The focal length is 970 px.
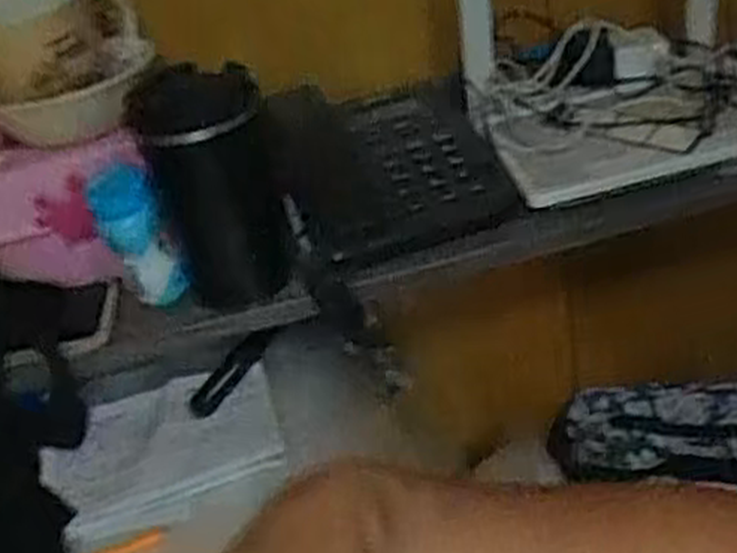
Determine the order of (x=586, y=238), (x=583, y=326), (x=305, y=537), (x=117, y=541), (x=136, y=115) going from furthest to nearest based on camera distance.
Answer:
(x=583, y=326) → (x=586, y=238) → (x=136, y=115) → (x=117, y=541) → (x=305, y=537)

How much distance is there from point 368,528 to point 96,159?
469 mm

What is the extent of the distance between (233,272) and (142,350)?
86 mm

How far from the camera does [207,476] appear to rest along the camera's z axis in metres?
0.600

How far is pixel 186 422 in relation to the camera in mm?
646

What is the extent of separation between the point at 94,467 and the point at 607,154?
42.2 centimetres

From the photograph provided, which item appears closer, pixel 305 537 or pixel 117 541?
pixel 305 537

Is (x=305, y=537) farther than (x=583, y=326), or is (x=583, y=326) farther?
(x=583, y=326)

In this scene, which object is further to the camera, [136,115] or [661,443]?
[661,443]

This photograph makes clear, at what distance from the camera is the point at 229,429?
629mm

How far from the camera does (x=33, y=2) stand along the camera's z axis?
0.660 metres

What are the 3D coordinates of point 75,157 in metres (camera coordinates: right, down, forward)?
(-0.207, -0.084, 0.689)

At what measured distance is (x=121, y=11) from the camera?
716 millimetres

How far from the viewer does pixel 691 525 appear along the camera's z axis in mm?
350

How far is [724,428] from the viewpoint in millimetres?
1046

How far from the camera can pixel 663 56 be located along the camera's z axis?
79.6 centimetres

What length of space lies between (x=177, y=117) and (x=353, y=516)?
0.420 meters

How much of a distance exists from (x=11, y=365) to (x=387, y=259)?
26.4 centimetres

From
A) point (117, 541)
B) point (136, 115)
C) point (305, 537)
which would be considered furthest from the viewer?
point (136, 115)

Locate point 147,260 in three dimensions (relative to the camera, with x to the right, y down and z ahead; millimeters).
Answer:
(-149, -11, 659)

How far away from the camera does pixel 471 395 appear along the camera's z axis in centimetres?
103.9

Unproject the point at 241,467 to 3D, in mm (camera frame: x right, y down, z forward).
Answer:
(-78, 117, 598)

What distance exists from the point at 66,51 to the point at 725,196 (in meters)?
0.492
